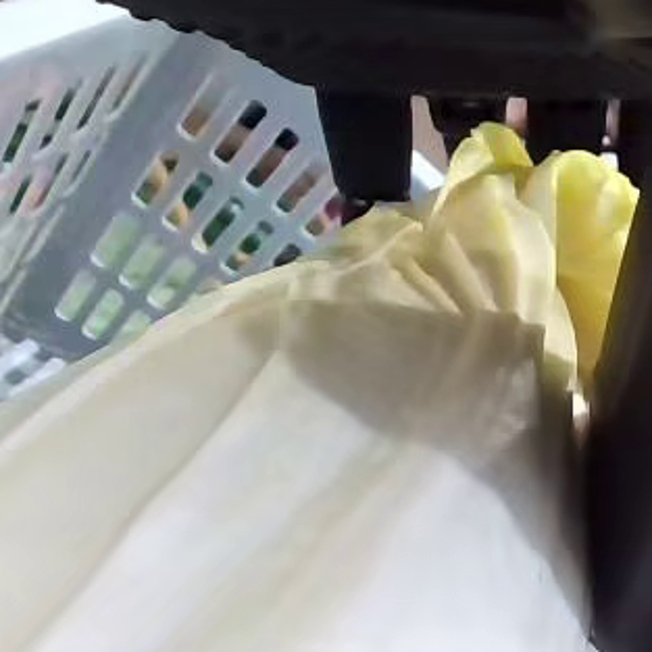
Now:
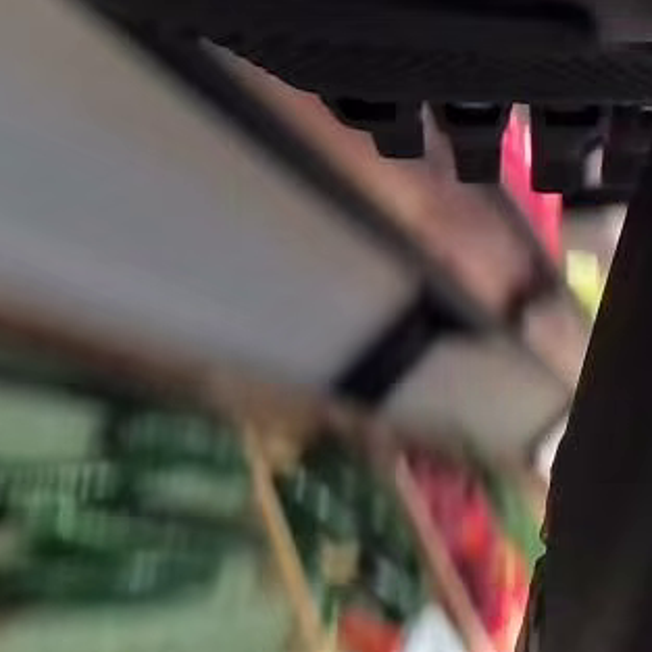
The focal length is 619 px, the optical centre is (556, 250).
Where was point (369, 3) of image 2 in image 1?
on the gripper
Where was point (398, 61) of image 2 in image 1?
on the gripper
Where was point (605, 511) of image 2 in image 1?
on the gripper
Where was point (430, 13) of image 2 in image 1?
on the gripper
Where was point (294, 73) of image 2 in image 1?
on the gripper
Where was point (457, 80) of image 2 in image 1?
on the gripper
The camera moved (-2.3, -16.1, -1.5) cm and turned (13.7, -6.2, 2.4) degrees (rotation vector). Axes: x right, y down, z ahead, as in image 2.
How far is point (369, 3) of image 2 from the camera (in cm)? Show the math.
Match in image 1: it moves with the camera, so can't triangulate
Depth ≈ 5.0 cm
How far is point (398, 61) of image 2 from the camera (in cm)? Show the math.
Match in image 1: it moves with the camera, so can't triangulate
Depth ≈ 6.6 cm
